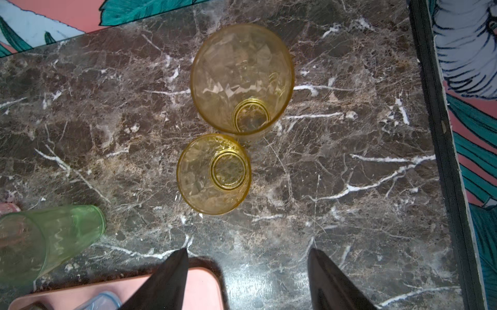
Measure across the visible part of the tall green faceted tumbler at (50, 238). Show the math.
Actual size ≈ 7.2 cm
Edge pixels: (46, 208), (54, 267)
Apparent size = √((54 - 46)² + (267 - 208)²) = 60 px
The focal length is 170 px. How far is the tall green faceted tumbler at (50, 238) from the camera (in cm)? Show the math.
Depth = focal length × actual size / apparent size = 170 × 7.2 / 60 = 20.4 cm
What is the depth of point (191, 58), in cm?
28.7
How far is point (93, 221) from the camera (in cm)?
27.6
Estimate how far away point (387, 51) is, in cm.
25.8
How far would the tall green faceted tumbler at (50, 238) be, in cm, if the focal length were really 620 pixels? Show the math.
Depth = focal length × actual size / apparent size = 620 × 7.2 / 60 = 74.4 cm
